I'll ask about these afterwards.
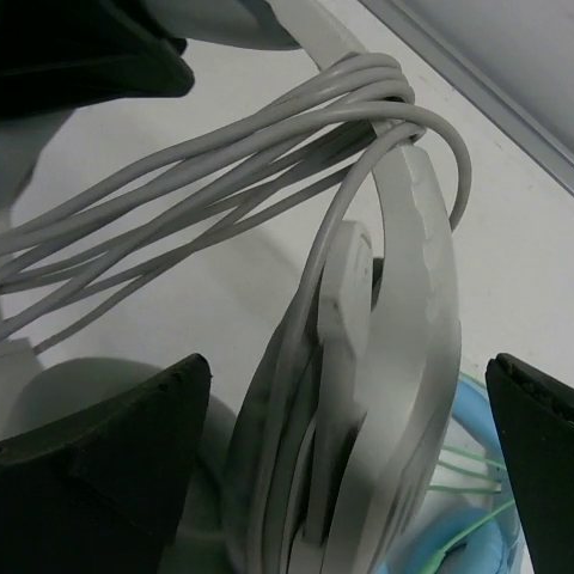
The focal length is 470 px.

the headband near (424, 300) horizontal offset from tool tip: 2 cm right
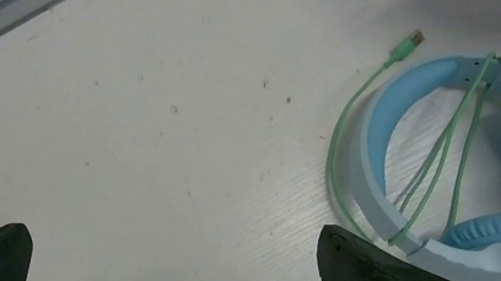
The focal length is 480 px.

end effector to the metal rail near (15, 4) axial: 38 cm
